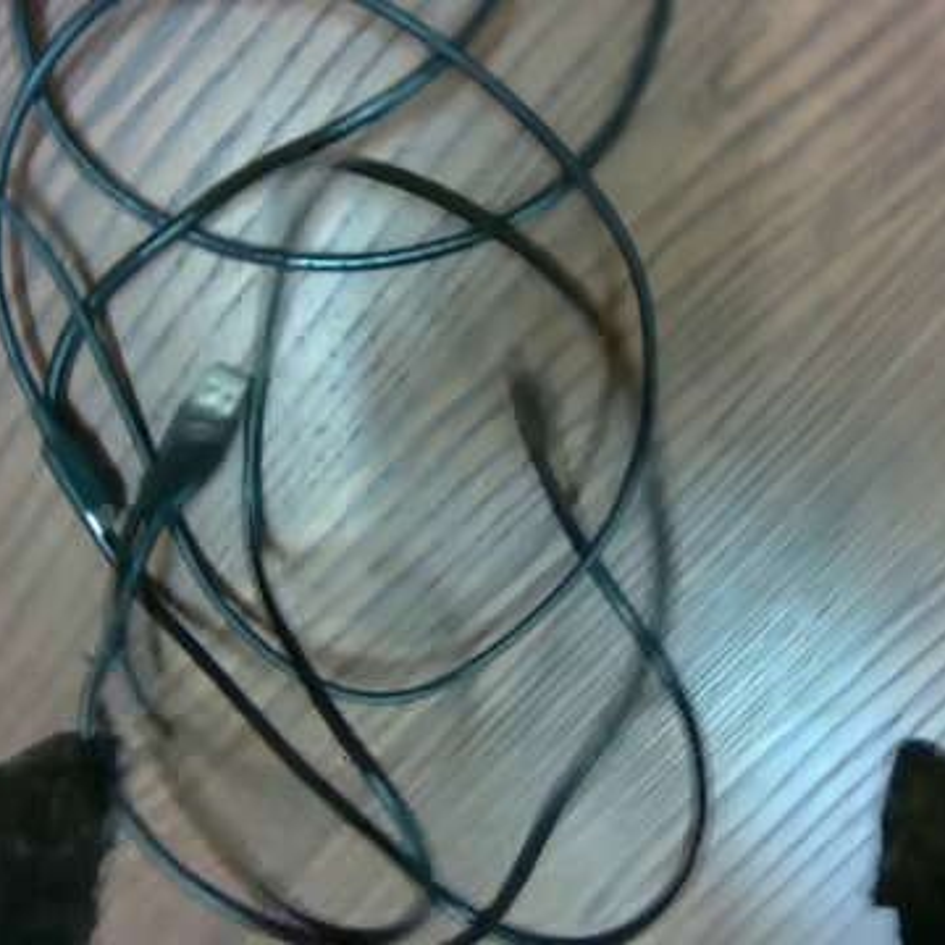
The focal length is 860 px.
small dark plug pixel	(x=528, y=408)
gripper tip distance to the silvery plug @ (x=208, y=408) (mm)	189
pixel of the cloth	not in view
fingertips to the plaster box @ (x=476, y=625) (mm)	plaster box not visible
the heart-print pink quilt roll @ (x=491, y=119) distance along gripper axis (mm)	can't see any heart-print pink quilt roll
